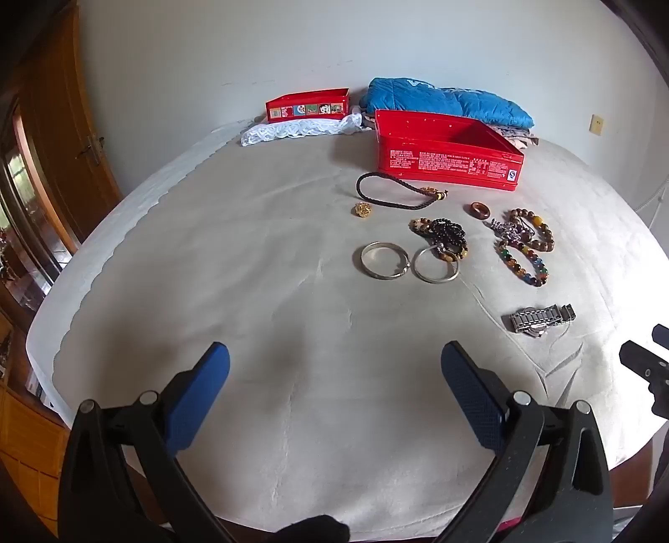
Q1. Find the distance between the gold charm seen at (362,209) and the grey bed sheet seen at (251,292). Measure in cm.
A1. About 16 centimetres.

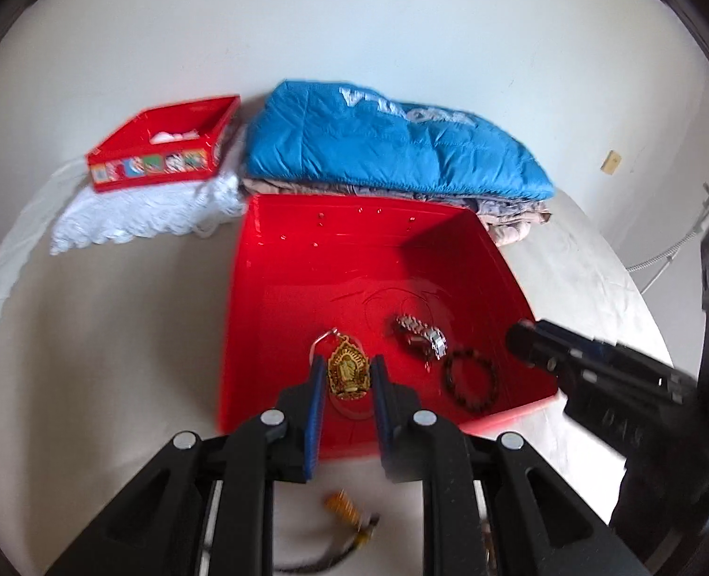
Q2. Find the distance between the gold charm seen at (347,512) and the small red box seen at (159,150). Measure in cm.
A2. About 46 centimetres.

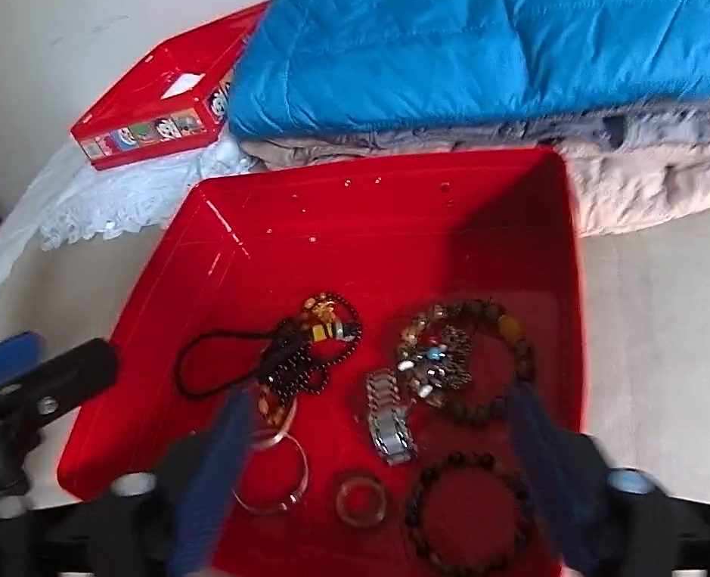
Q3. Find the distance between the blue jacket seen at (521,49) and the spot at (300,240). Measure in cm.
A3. About 21 centimetres.

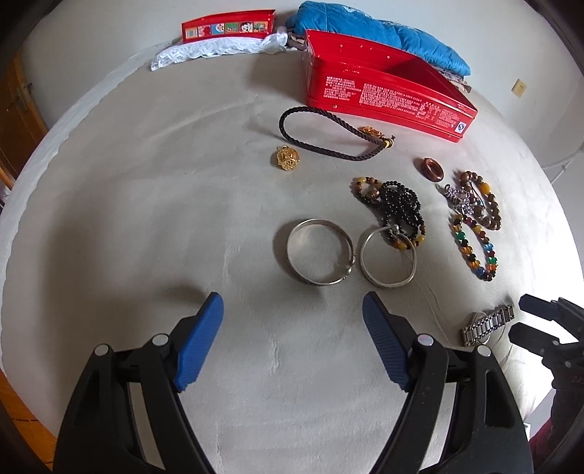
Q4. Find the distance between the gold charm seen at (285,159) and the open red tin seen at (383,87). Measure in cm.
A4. About 16 centimetres.

